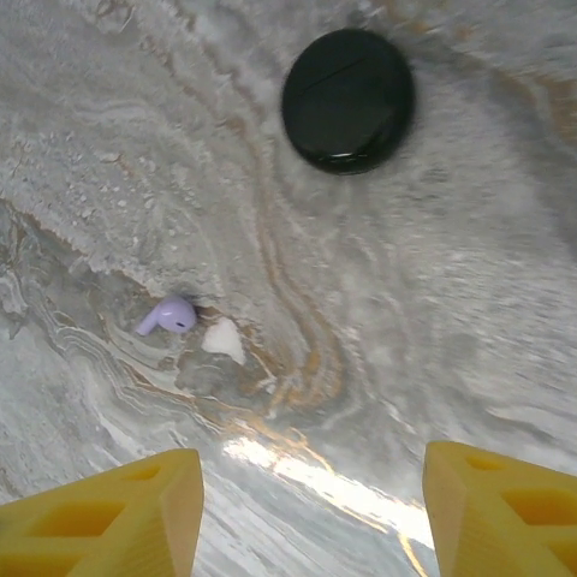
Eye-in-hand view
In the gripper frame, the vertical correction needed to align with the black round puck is 2.4 inches up.
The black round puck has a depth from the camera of 6.2 inches.
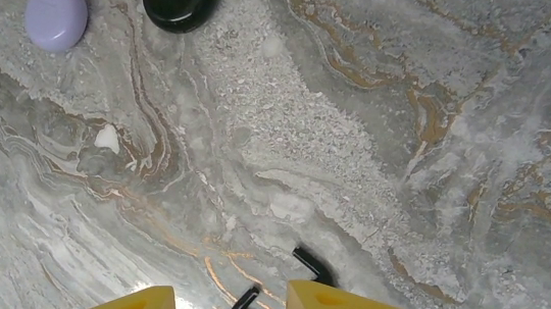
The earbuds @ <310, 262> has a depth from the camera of 8.4 inches.
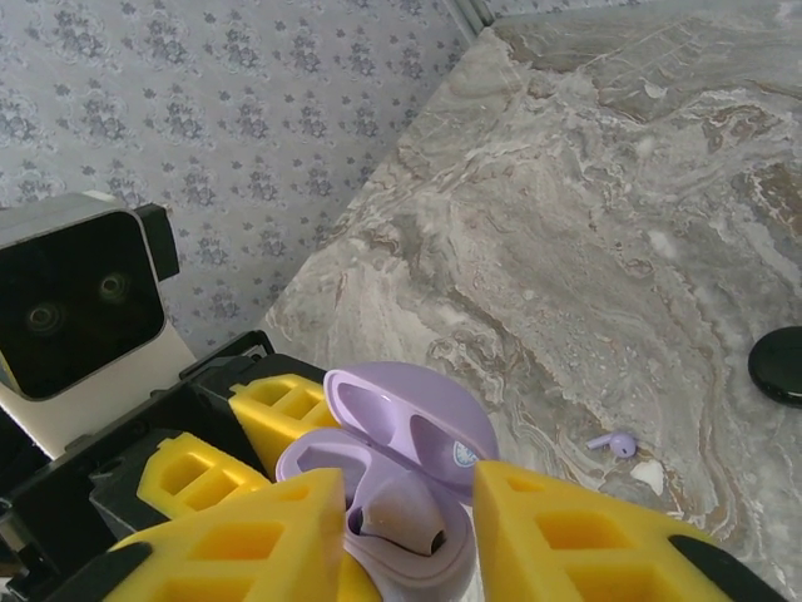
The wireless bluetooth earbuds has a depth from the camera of 3.8 inches.
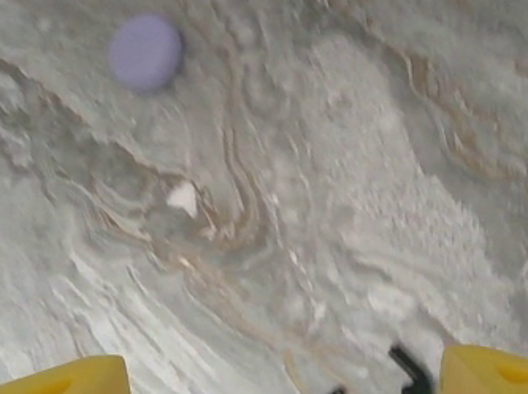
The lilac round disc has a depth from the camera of 14.8 inches.
